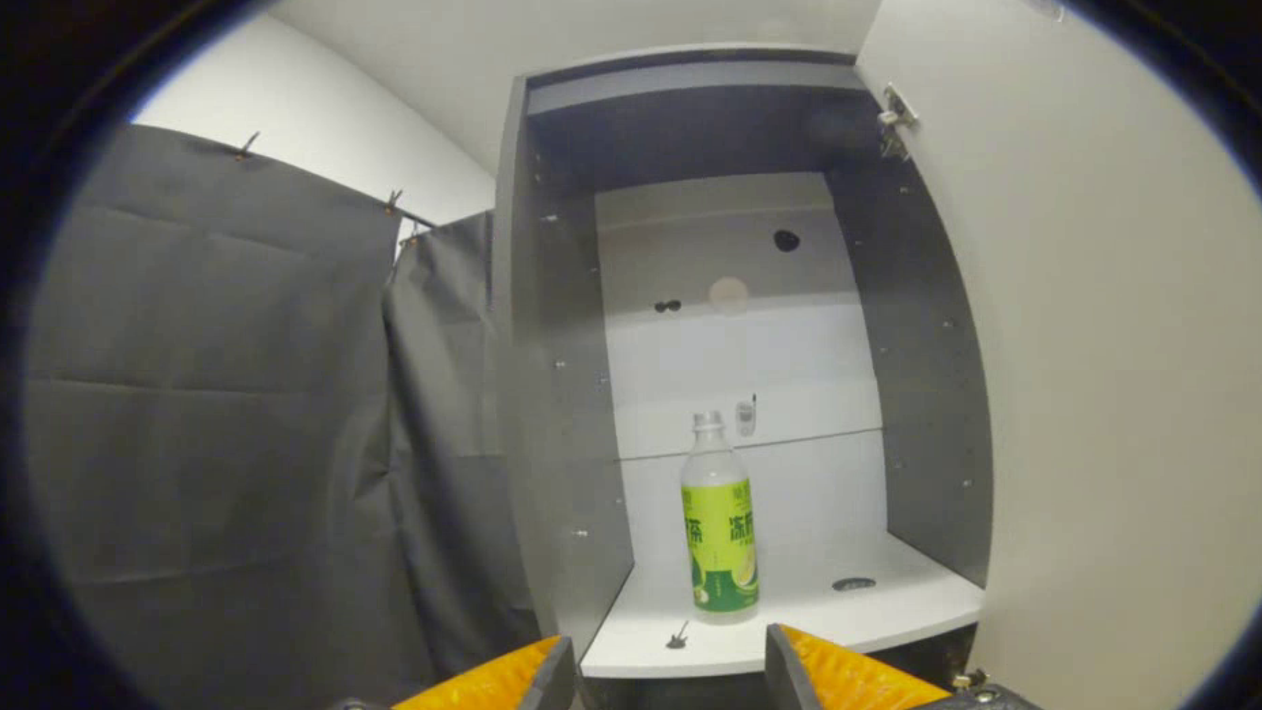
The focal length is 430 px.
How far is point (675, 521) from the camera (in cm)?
61.5
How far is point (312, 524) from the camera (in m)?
0.70
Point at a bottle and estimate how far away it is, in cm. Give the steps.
Position in the image: (717, 479)
Opposite edges: (684, 519), (750, 513)
Span in the image = √((750 - 684)² + (519 - 513)²) = 66 px
Actual span ≈ 6.2 cm
Distance = focal length · actual span / span in the image = 430 · 6.2 / 66 = 40.4 cm
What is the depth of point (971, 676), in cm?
25.1
